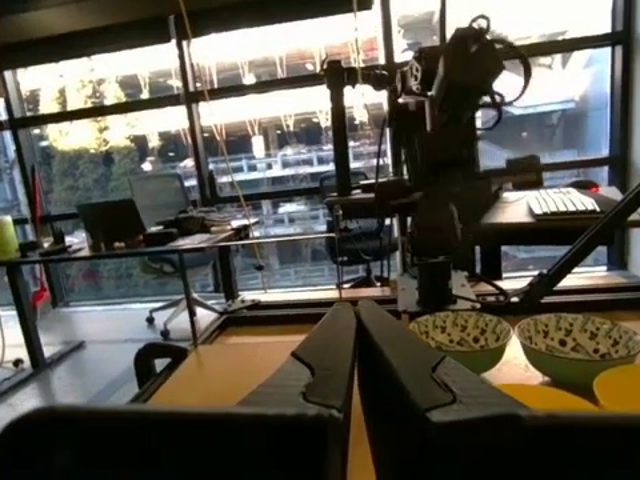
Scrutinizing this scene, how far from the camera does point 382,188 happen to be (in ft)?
1.818

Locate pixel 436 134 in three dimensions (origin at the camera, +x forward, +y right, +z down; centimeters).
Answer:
(51.1, 13.7, -12.5)

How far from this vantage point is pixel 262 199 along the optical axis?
3394 millimetres

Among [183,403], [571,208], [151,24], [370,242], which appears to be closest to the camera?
[183,403]

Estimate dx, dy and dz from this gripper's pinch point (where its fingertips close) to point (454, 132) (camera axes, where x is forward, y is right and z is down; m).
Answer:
(0.396, 0.147, -0.145)

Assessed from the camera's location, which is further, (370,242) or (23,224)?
(23,224)

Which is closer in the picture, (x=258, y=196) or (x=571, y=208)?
(x=571, y=208)

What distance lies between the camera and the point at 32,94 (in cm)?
338.8

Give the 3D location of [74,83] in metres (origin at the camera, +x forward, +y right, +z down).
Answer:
(3.341, -1.930, -1.228)

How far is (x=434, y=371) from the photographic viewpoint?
6.7 centimetres

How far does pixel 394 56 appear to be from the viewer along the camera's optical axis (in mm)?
3150

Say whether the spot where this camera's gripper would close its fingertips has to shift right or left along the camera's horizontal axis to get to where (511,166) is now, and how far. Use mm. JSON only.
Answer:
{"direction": "right", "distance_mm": 211}

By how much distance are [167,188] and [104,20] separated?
51.54 inches

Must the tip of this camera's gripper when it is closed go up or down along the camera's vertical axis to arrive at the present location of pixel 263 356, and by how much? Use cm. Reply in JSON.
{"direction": "down", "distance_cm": 13.1}

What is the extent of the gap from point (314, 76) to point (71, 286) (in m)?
2.597

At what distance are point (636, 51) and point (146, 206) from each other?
3.466 metres

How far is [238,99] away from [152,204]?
1.016 metres

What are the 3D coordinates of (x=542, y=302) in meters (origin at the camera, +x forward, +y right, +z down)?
(0.685, 0.352, 0.099)

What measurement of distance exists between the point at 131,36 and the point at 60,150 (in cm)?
107.0

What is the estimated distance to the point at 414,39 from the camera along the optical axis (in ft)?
10.262

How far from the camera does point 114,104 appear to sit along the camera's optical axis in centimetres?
334.0

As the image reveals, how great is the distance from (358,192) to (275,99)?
225.1cm

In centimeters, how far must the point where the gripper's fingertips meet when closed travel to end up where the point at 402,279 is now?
68.4

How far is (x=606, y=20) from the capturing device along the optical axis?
2.981 meters

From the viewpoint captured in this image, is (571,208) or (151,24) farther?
(151,24)

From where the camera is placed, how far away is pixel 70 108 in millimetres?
3379

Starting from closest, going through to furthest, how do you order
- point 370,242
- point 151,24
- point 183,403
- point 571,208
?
point 183,403 < point 571,208 < point 370,242 < point 151,24
